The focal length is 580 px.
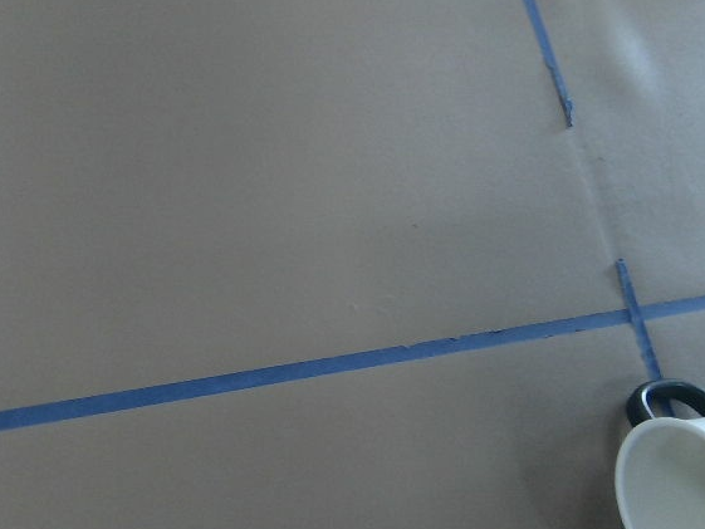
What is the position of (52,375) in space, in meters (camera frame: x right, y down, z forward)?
(-0.158, 0.058, 0.301)

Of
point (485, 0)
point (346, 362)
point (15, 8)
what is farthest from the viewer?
point (485, 0)

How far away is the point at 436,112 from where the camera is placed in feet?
1.378

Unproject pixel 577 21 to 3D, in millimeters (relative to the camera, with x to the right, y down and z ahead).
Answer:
(182, -196, 483)

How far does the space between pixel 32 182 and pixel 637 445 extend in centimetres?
38.4

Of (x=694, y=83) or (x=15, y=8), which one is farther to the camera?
(x=694, y=83)

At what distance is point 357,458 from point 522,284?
158 millimetres

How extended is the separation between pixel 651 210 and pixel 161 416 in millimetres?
366

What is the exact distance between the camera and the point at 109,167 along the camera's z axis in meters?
0.348

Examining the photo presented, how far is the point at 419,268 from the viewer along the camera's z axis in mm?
375

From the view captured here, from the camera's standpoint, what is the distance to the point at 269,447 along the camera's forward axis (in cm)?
31.6

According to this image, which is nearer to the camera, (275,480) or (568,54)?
(275,480)

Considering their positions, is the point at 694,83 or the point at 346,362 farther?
the point at 694,83

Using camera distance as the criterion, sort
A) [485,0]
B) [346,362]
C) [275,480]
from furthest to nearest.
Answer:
[485,0] → [346,362] → [275,480]

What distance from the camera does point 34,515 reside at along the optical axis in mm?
278

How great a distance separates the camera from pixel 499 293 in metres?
0.382

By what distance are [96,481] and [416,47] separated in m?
0.354

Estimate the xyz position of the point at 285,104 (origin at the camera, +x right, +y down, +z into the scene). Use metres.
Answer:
(-0.045, -0.107, 0.393)

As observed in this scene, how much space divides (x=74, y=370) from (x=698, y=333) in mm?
400

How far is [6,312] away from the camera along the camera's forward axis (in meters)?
0.307

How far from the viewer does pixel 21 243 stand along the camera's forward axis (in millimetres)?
321

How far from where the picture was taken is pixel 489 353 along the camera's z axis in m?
0.366

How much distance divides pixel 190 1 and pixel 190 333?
0.764ft
